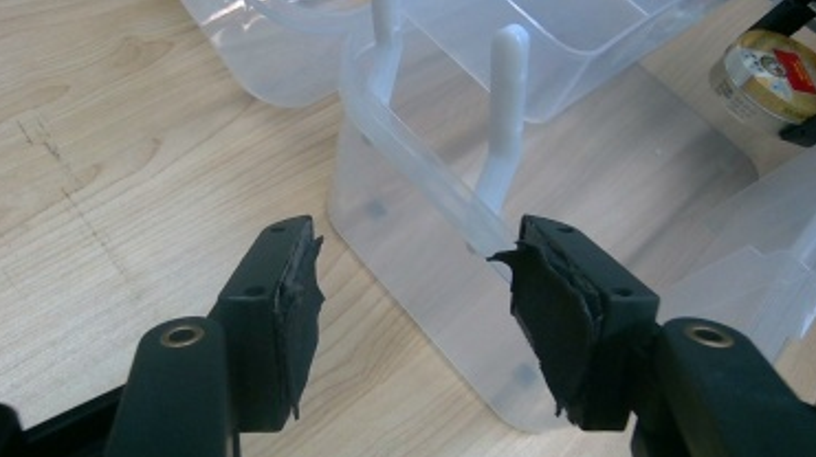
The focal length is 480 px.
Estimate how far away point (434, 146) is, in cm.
30.4
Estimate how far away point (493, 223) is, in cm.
16.0
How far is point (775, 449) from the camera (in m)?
0.052
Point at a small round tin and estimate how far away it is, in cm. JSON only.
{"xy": [775, 82], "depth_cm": 27.4}
